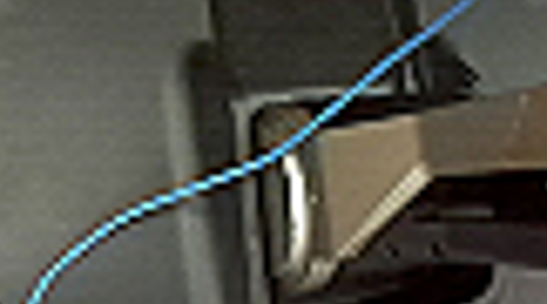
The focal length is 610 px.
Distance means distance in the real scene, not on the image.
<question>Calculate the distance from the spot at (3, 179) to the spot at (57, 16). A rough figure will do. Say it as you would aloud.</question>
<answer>one hundred twelve millimetres</answer>
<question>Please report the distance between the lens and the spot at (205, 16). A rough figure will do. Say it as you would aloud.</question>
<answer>four hundred forty-six millimetres</answer>
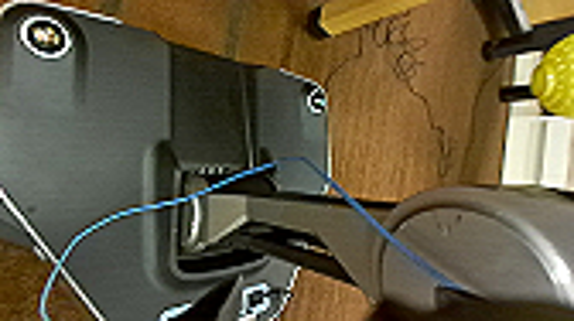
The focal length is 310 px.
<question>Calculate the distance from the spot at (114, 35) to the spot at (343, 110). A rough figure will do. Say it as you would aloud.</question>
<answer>nine hundred thirty-one millimetres</answer>
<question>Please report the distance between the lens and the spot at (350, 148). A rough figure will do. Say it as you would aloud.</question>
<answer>one thousand three hundred nine millimetres</answer>
